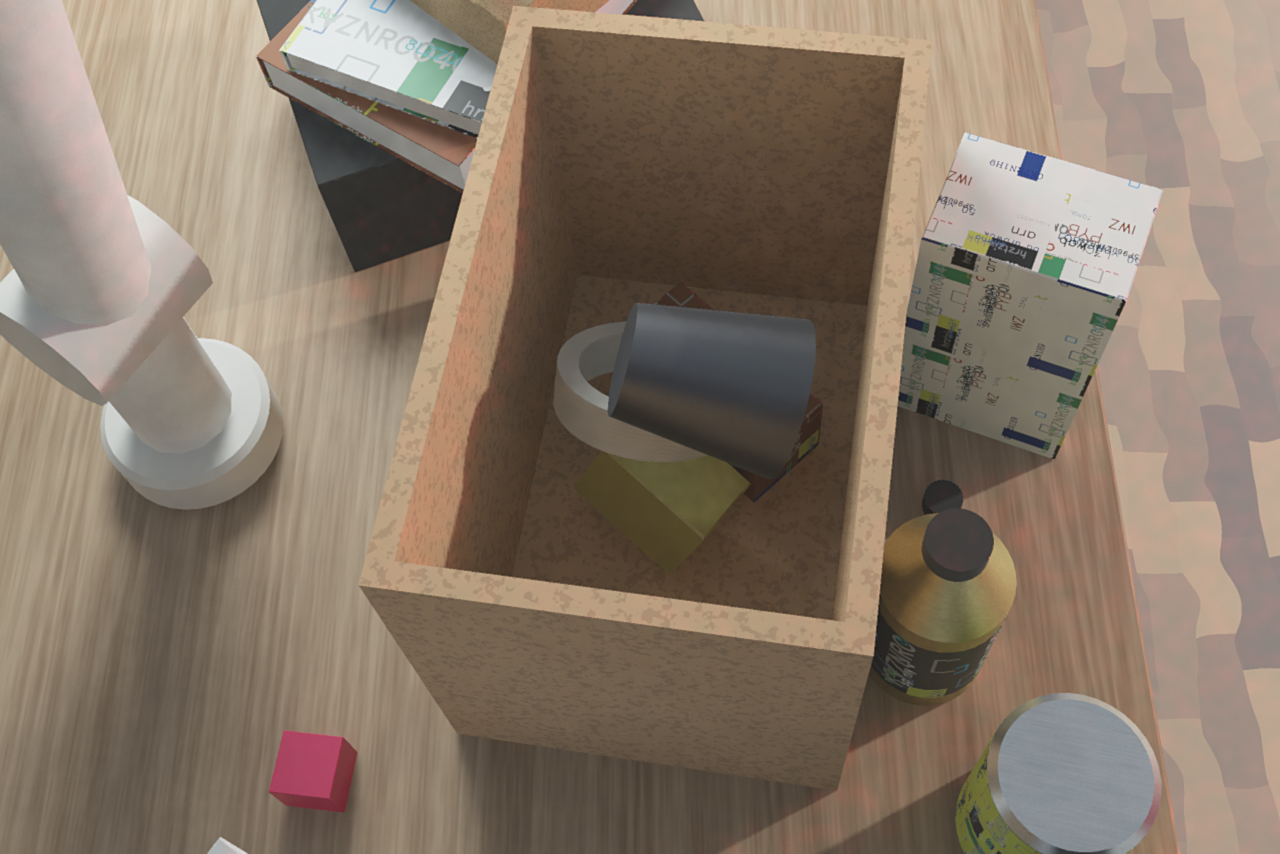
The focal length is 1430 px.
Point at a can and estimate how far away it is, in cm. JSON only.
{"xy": [1060, 782], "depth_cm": 61.7}
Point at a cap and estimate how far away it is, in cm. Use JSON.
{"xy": [941, 497], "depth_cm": 78.6}
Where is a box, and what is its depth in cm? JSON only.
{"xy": [1019, 291], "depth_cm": 68.3}
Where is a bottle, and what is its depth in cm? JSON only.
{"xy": [939, 605], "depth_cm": 64.6}
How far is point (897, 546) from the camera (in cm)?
66.7
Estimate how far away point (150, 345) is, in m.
0.704
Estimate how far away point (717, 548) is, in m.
0.790
